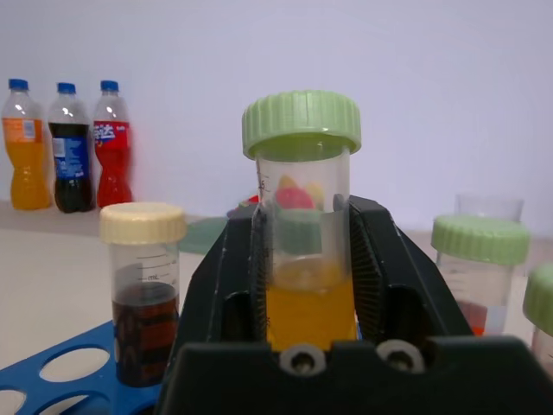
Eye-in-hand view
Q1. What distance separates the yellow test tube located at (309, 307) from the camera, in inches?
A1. 3.7 inches

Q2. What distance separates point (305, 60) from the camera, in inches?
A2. 24.1 inches

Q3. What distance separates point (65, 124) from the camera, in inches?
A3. 25.5 inches

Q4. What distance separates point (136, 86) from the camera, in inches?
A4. 26.2 inches

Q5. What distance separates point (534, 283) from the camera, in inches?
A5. 4.7 inches

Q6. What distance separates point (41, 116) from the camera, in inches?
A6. 27.1 inches

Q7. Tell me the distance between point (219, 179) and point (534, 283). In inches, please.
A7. 23.6 inches

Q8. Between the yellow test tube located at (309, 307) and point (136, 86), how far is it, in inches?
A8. 27.0 inches

